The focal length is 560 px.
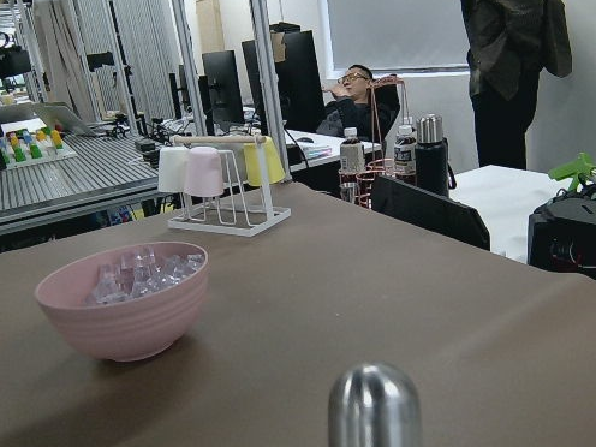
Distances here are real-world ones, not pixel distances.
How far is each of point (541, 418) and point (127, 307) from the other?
0.41 m

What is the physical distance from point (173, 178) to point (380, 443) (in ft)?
3.39

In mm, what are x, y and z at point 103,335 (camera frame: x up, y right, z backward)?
(-120, -207, -605)

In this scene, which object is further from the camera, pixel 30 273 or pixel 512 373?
pixel 30 273

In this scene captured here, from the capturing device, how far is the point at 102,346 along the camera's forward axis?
24.26 inches

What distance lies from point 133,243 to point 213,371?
0.55m

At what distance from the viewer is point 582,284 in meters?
0.68

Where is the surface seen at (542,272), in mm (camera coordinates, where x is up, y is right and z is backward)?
(-65, 327, -728)

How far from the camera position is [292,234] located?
1017mm

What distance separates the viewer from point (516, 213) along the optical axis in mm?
1255

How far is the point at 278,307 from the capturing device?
0.74 meters

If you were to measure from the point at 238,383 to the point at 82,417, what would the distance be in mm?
157

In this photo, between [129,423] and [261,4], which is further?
[261,4]

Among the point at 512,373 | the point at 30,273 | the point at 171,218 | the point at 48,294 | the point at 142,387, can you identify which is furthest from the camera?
the point at 171,218

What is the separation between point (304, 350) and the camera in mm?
628

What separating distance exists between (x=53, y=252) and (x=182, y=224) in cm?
25.0

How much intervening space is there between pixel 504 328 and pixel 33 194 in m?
1.71

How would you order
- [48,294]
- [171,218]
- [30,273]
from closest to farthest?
[48,294] → [30,273] → [171,218]

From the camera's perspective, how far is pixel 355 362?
0.59m

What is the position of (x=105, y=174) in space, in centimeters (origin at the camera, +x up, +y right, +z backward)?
(17.5, -69.4, -204.5)

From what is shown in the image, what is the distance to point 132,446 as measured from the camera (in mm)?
513

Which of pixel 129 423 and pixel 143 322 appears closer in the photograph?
pixel 129 423

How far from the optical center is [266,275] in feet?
2.79
